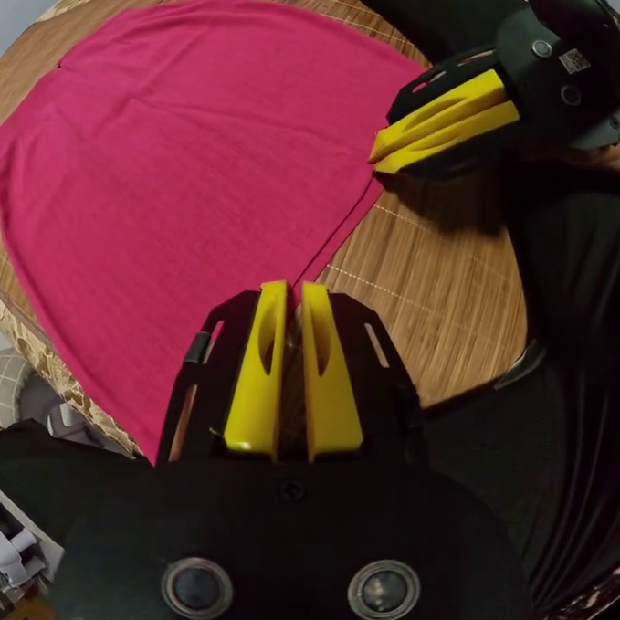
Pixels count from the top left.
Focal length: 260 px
### Find the depth of the point at x=219, y=280. Give it in millimeters. Just the number.
313

### Work out how far the point at x=354, y=213 is from the camera's viewpoint. Give it in millimeters. Just the number.
330

### For this image, determine the depth of the point at x=373, y=173. Give it in millimeters. Just the number.
335

### Estimate the camera's range to the point at x=83, y=357. Give it in millimeters. Just the number.
286

### depth of the point at x=490, y=334
Give it in millimeters. Just the number.
354

### how far away is the point at x=350, y=70 from the camera in this shot
Give it in millimeters. Just the number.
341

### Depth to the point at x=117, y=264, please. Give it in millimeters. Just the number.
300

### Can you measure the point at x=373, y=173 to the point at x=83, y=357 in millimeters? Just the number.
509

